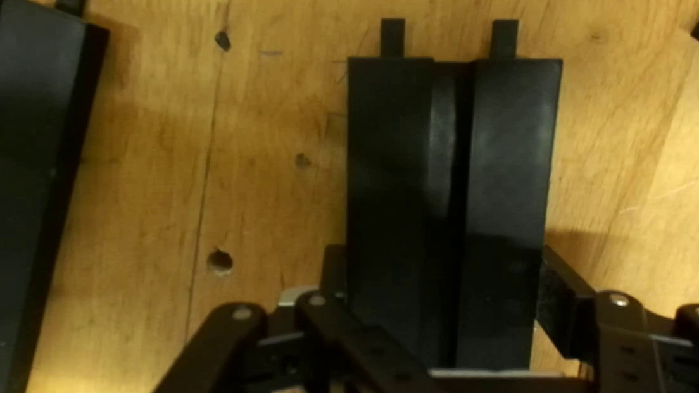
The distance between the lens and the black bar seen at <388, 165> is 137 mm.
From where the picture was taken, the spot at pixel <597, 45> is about 152 mm away.
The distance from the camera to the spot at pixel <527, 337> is 149 mm.
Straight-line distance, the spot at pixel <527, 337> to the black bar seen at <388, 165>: 73 mm.
